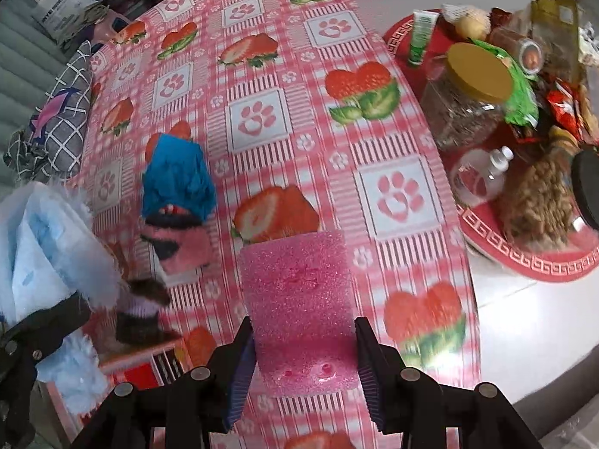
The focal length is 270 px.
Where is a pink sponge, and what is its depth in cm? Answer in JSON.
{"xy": [298, 301], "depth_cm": 10.3}
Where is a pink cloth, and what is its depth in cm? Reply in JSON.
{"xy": [183, 245], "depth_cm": 22.2}
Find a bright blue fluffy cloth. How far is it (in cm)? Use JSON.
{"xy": [178, 176], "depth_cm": 22.9}
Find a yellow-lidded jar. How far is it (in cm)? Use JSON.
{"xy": [470, 90], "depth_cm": 24.0}
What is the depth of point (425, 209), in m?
0.225
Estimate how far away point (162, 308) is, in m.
0.266
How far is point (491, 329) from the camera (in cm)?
42.9
